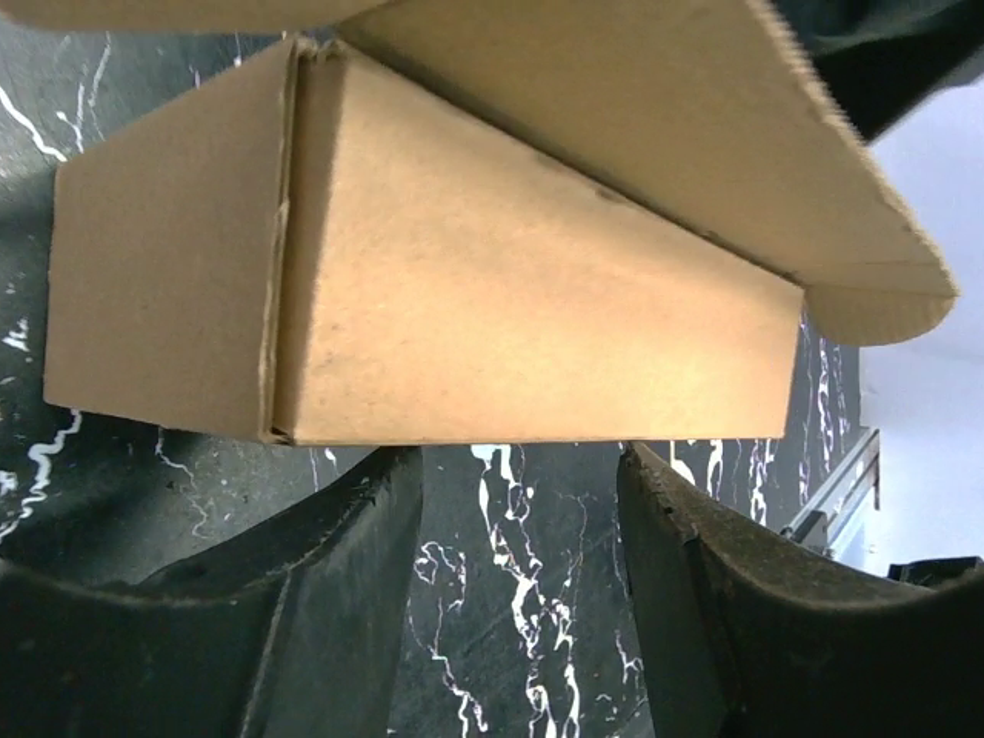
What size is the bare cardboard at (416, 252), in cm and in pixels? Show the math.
Actual span ≈ 19.2 cm
Endpoints: (55, 216), (802, 291)
Apparent span = √((802 − 55)² + (291 − 216)²) = 751 px
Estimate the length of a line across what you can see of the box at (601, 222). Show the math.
Actual span ≈ 17.0 cm
Endpoints: (56, 222), (914, 222)
Apparent span = 914 − 56 = 858 px
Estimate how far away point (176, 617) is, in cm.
4.7
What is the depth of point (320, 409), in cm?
8.6
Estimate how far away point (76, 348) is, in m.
0.127
